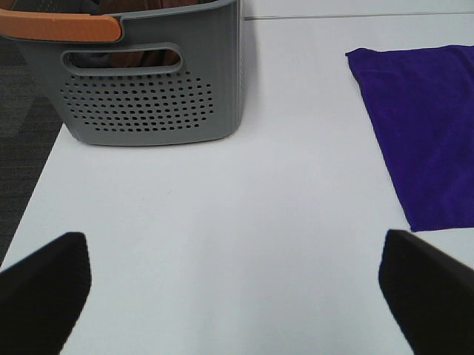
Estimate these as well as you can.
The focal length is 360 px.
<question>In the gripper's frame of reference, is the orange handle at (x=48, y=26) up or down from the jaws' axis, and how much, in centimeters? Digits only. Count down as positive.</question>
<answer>-6.8</answer>
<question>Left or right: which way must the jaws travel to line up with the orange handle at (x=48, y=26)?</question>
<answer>left</answer>
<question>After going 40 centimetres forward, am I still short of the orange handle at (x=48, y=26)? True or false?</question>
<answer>false</answer>
